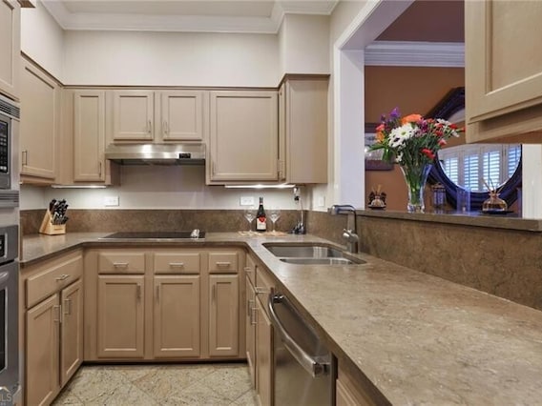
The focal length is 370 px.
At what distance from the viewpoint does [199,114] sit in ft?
9.69

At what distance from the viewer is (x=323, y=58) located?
280cm

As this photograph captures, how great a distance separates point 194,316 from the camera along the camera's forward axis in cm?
264

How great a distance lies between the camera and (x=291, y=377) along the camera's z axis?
1.26 meters

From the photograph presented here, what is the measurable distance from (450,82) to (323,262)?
2346 mm

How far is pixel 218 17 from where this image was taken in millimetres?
2966

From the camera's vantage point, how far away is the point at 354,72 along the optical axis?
261cm

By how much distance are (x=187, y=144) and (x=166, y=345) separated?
152 cm

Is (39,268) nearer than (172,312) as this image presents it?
Yes

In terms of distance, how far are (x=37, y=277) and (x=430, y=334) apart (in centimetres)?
186

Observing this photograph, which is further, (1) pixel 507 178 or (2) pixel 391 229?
(1) pixel 507 178

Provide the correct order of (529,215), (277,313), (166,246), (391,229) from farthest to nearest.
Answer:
(166,246) → (391,229) → (277,313) → (529,215)

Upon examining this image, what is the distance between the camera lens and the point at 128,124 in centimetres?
290

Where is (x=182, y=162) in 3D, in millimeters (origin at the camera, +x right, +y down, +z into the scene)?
(-744, -341, 3088)

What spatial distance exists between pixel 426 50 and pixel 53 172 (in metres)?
3.26

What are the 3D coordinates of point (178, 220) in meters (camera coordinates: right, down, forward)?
(-0.81, 0.16, 3.22)

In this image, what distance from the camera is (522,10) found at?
77 centimetres

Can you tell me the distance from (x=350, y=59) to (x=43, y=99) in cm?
217

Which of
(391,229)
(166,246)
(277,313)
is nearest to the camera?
(277,313)

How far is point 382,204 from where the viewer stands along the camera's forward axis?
2.16m

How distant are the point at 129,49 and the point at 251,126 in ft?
3.84

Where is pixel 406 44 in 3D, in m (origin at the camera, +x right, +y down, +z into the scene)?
(1.19, -1.39, 3.29)

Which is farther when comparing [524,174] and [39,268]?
[39,268]
